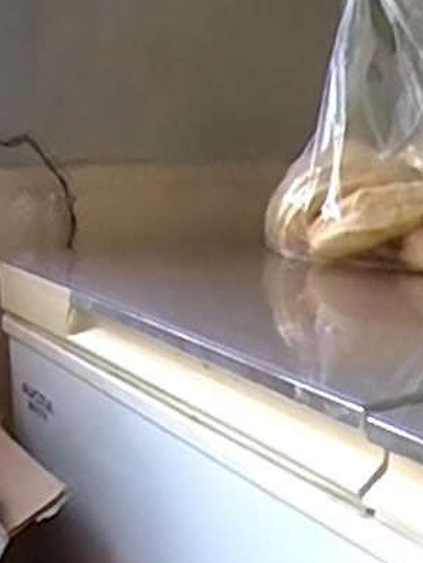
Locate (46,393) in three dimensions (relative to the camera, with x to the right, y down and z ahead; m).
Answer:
(-0.148, 0.100, 0.795)

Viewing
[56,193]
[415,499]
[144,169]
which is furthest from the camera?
[144,169]

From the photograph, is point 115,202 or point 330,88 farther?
point 115,202

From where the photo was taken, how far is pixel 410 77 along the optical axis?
2.668 ft

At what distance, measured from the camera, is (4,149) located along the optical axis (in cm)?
101.7

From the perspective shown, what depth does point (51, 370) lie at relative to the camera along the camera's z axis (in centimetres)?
80.0

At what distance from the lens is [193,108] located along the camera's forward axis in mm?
1199

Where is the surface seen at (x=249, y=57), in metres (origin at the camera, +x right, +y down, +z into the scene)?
(0.049, -0.292, 1.217)

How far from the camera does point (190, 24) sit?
45.79 inches

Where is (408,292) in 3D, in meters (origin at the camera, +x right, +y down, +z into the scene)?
(0.179, 0.011, 0.822)

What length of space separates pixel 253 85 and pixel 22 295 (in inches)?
20.78

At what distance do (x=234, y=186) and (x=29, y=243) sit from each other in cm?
31.7

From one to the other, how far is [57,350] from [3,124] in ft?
1.181

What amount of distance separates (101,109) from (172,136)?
0.119 metres

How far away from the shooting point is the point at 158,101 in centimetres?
116.7

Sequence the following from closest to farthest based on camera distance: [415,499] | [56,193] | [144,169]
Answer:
[415,499] < [56,193] < [144,169]

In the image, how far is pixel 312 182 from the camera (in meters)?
0.809

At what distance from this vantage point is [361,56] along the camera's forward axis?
0.820 meters

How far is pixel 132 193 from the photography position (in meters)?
1.096

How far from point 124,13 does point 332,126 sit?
0.409 m

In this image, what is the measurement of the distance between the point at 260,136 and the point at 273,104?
0.046 metres

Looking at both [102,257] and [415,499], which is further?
[102,257]

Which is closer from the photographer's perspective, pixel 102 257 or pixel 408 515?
pixel 408 515
